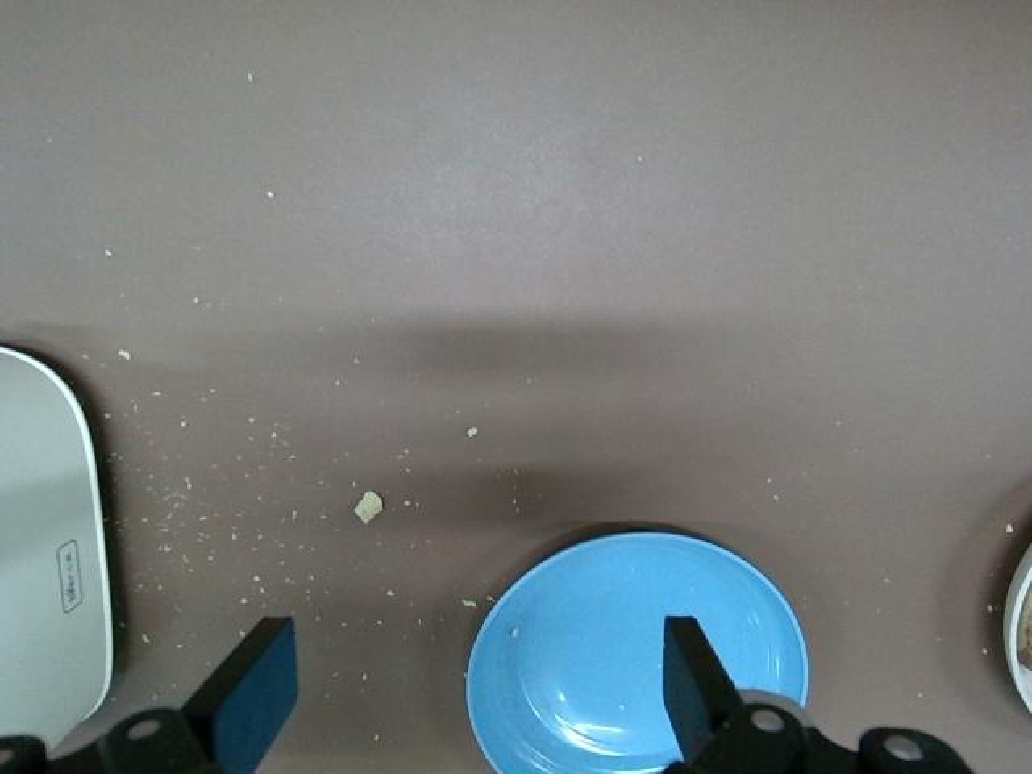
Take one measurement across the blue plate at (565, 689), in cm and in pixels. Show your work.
Real size ≈ 19.1 cm
Opposite edges: (473, 727), (771, 584)
Size in pixels = √((771 − 473)² + (727 − 584)²) = 331 px
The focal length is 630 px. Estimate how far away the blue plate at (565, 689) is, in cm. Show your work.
Distance from the camera = focal length × real size ÷ size in pixels = 630 × 19.1 ÷ 331 = 36.4 cm
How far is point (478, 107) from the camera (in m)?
0.315
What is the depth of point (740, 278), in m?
0.334
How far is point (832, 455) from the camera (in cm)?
35.6
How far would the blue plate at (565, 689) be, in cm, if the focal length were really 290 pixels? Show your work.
Distance from the camera = focal length × real size ÷ size in pixels = 290 × 19.1 ÷ 331 = 16.7 cm
